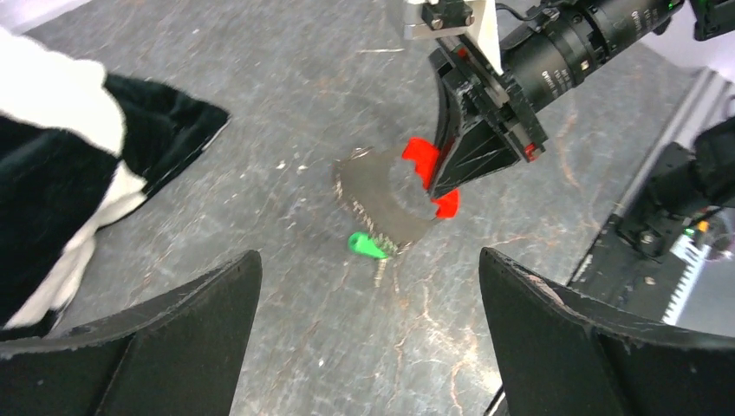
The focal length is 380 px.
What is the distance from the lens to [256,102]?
47.4 centimetres

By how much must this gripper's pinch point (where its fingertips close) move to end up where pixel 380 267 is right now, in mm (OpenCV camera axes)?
(9, 47, 273)

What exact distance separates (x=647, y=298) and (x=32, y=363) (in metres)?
0.565

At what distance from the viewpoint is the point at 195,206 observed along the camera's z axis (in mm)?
414

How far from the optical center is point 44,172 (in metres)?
0.282

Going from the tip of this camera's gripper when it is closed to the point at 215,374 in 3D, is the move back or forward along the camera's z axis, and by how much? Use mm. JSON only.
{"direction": "back", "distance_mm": 44}

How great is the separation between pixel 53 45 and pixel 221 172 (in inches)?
10.68

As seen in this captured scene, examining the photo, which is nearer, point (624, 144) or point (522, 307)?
point (522, 307)

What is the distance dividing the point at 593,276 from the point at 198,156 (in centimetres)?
49.7

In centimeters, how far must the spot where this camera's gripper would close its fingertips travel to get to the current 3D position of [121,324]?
8.7

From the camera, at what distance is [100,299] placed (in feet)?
1.200

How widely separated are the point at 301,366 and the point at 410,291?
0.453ft

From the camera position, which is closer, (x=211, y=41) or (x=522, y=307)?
(x=522, y=307)

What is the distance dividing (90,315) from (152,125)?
0.200m

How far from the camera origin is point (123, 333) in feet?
0.239

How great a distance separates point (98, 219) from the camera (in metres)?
0.342

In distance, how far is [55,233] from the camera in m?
0.290

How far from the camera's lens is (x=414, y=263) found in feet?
1.411

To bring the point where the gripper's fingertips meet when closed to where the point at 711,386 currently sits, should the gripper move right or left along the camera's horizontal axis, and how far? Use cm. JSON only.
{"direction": "right", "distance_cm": 4.7}

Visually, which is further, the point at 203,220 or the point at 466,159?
the point at 203,220

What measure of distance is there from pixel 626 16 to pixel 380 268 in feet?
1.003

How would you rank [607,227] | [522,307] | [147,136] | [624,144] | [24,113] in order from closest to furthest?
[522,307]
[24,113]
[147,136]
[607,227]
[624,144]

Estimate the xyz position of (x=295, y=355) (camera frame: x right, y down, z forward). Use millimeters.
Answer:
(-79, 148, 376)

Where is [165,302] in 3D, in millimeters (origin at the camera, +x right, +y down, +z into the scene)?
(-53, 24, 94)

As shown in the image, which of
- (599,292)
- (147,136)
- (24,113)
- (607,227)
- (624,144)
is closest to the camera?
(24,113)

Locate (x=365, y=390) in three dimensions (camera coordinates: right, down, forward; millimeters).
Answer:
(-8, 182, 374)

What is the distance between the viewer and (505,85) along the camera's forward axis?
0.224 meters
